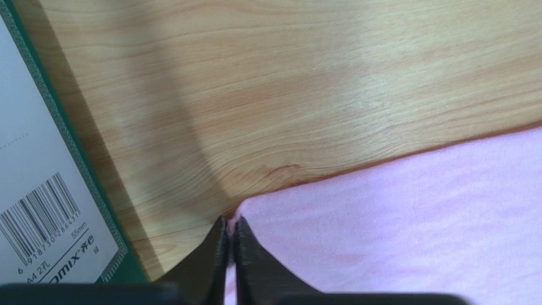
<question>The barcode label is how far from the camera in mm?</question>
<answer>roughly 98 mm</answer>
<question>the barcode label how wide
(in mm)</question>
<answer>roughly 16 mm</answer>
<question>Can you tell how far the pink cloth is from the camera in mm?</question>
<answer>roughly 153 mm</answer>
